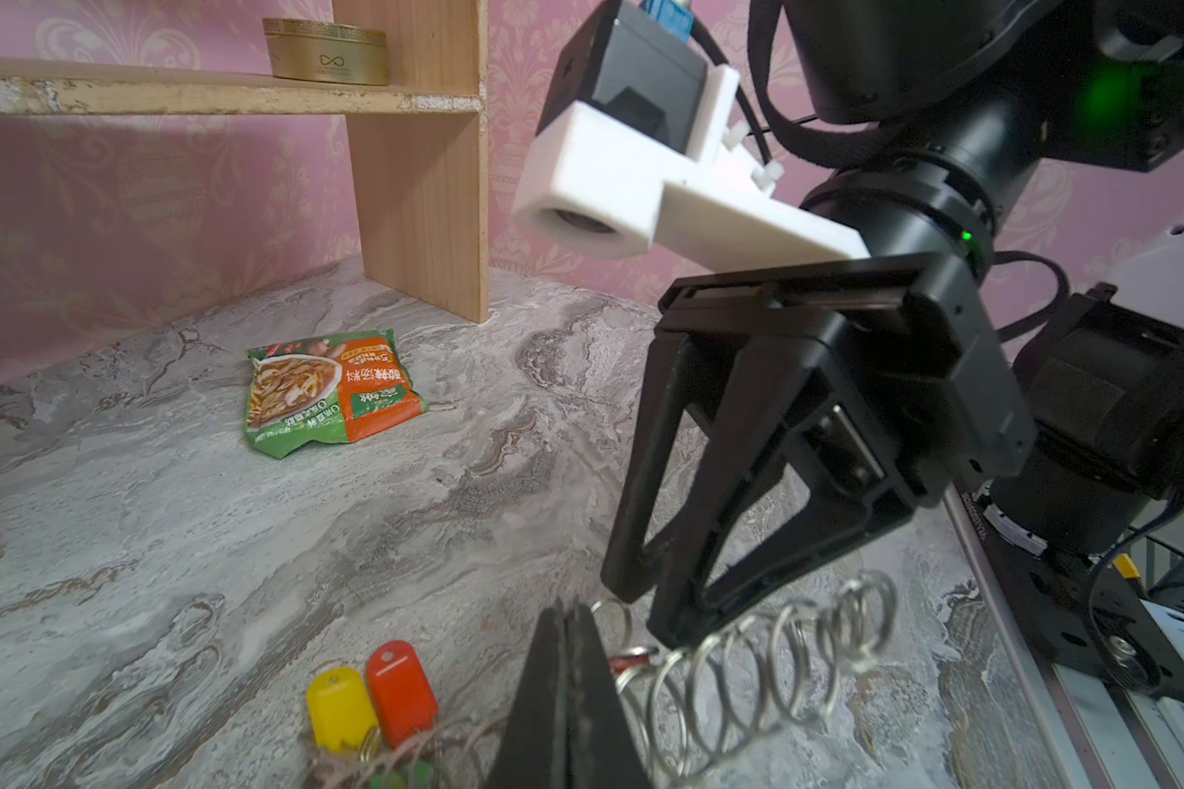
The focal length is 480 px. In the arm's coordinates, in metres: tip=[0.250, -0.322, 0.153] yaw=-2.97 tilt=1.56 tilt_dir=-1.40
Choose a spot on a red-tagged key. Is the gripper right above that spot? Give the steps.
Red-tagged key: pixel (398, 685)
Where the gripper would land: below the image
Error right in the image ≈ -0.061 m
Error up in the image ≈ 0.063 m
Image right, in the arm's axes = (cos(yaw), sin(yaw)) = (cos(-2.97), sin(-2.97)) = (-0.985, -0.171)
Image up, in the arm's axes = (-sin(yaw), cos(yaw)) = (0.171, -0.985)
Move = error right · image right + error up · image up = -0.061 · (-0.985, -0.171) + 0.063 · (0.171, -0.985) = (0.071, -0.052) m
Goal = tip + move = (0.250, -0.322) + (0.071, -0.052) = (0.321, -0.374) m
Length of the move = √(0.071² + (-0.052)²) = 0.088 m
Lined up (within 0.02 m)? 0.088 ≥ 0.02, so no
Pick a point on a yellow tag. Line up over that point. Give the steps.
Yellow tag: pixel (336, 696)
Where the gripper would land: below the image
Error right in the image ≈ -0.086 m
Error up in the image ≈ 0.059 m
Image right, in the arm's axes = (cos(yaw), sin(yaw)) = (cos(-2.97), sin(-2.97)) = (-0.985, -0.171)
Image up, in the arm's axes = (-sin(yaw), cos(yaw)) = (0.171, -0.985)
Move = error right · image right + error up · image up = -0.086 · (-0.985, -0.171) + 0.059 · (0.171, -0.985) = (0.095, -0.043) m
Goal = tip + move = (0.250, -0.322) + (0.095, -0.043) = (0.345, -0.365) m
Length of the move = √(0.095² + (-0.043)²) = 0.104 m
Already lined up (within 0.02 m)? 0.104 ≥ 0.02, so no
